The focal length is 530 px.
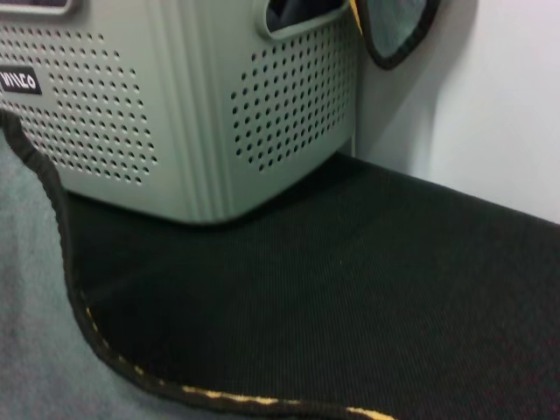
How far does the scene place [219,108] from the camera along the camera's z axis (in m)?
0.340

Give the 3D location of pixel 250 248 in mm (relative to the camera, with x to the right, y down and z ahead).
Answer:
(-24, 24, 364)

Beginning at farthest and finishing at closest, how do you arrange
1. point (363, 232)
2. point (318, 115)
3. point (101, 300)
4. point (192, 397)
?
point (318, 115), point (363, 232), point (101, 300), point (192, 397)

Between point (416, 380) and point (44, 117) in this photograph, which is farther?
point (44, 117)

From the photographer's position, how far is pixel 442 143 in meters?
0.465

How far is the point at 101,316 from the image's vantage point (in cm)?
30.8

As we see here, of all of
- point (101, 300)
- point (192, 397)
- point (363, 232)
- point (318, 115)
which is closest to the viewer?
point (192, 397)

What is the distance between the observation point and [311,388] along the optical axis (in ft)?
0.828

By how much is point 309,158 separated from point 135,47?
0.559 ft

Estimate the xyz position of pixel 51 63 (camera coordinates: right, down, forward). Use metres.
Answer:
(-0.161, -0.103, 0.368)

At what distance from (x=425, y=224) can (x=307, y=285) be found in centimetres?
10.7

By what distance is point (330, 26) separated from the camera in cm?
40.6

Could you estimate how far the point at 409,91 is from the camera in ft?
1.539

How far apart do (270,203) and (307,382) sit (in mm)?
188

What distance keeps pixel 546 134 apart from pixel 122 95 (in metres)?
0.300

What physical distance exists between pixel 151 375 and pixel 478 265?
0.663 ft

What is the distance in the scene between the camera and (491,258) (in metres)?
0.335

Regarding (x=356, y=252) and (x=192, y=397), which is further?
(x=356, y=252)

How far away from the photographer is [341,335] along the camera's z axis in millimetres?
283

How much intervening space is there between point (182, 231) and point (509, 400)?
0.242m

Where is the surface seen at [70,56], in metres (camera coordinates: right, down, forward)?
(-0.142, -0.103, 0.354)

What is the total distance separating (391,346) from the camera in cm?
27.4

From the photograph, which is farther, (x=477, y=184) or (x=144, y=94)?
(x=477, y=184)
